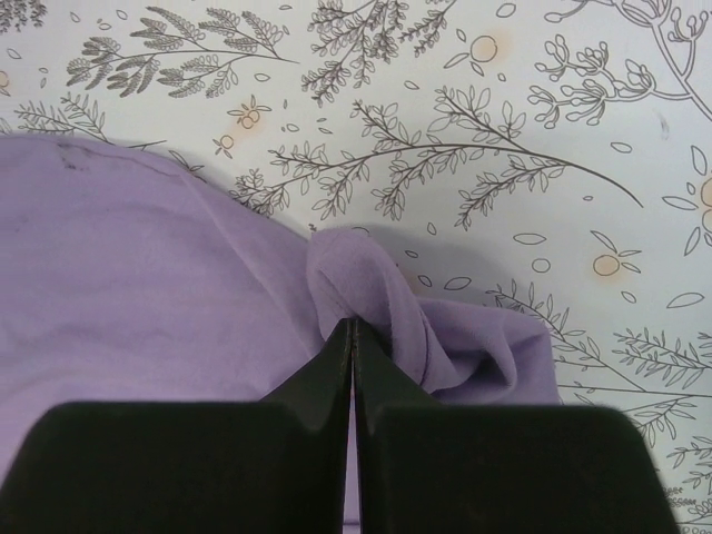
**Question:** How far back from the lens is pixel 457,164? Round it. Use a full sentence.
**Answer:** From where the picture was taken, pixel 457,164 is about 16 centimeters away.

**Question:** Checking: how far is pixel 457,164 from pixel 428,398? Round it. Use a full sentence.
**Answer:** The actual distance between pixel 457,164 and pixel 428,398 is close to 11 centimeters.

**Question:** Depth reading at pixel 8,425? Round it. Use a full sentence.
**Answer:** Looking through the camera, pixel 8,425 is about 26 centimeters away.

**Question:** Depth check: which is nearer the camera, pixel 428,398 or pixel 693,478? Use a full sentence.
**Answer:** Of pixel 693,478 and pixel 428,398, the one nearer the lens is pixel 428,398.

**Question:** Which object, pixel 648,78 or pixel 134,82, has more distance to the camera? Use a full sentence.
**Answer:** Between pixel 648,78 and pixel 134,82, the one lying at greater depth is pixel 134,82.

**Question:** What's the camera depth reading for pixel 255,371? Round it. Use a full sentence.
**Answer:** The range from the camera to pixel 255,371 is 21 centimeters.

